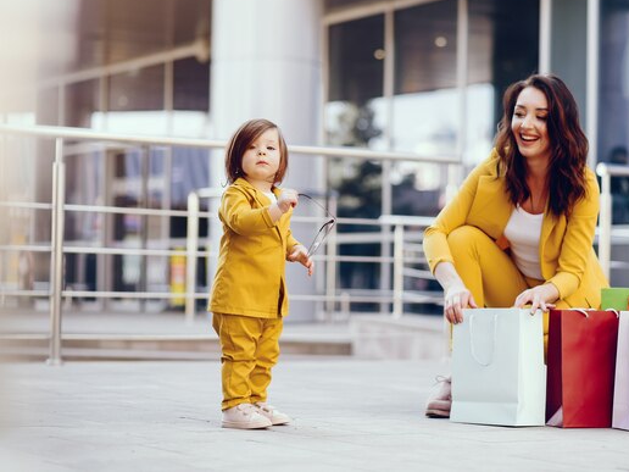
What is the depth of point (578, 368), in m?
3.830
